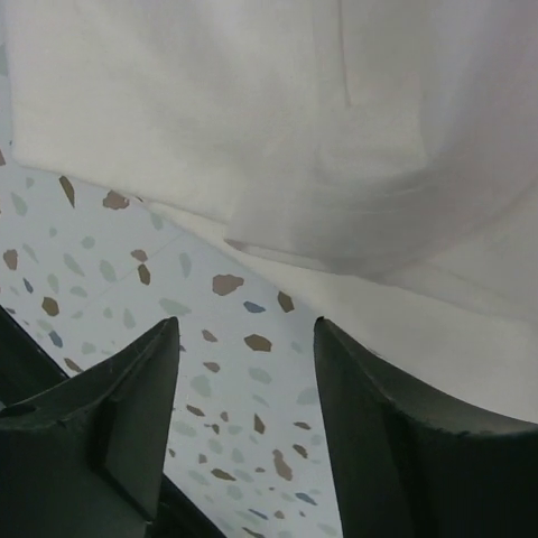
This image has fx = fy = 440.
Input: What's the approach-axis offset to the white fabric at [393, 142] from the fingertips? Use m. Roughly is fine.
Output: 0.06 m
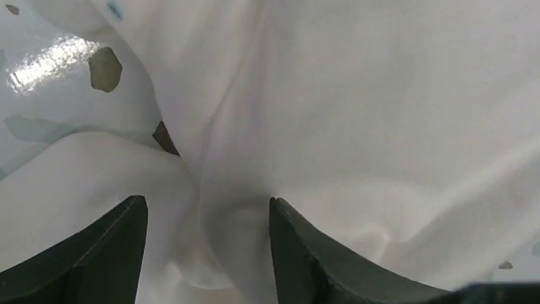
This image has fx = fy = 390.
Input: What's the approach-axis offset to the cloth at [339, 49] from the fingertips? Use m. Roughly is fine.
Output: 0.04 m
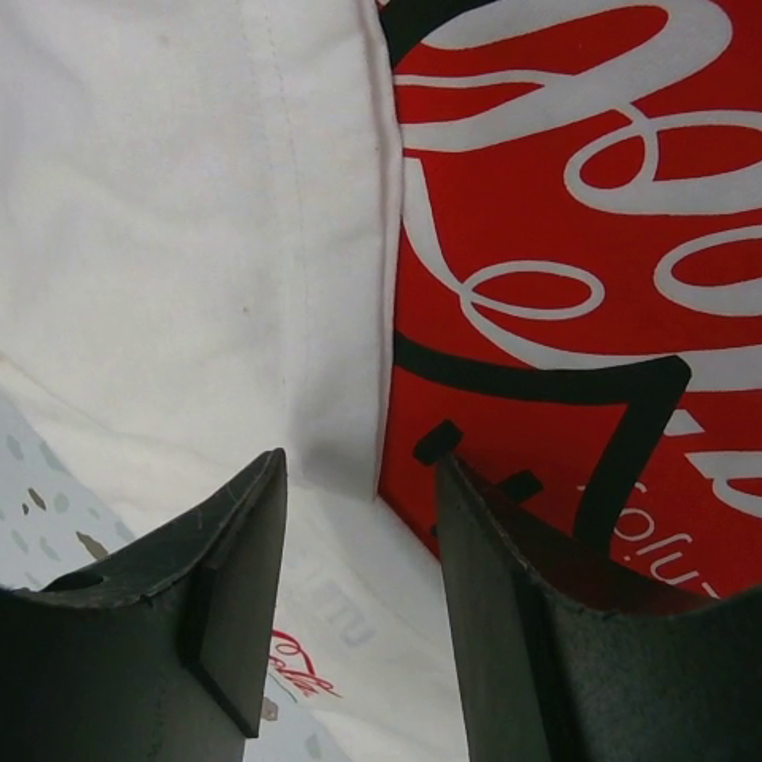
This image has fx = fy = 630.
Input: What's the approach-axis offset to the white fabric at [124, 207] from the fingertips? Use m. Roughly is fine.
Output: 0.05 m
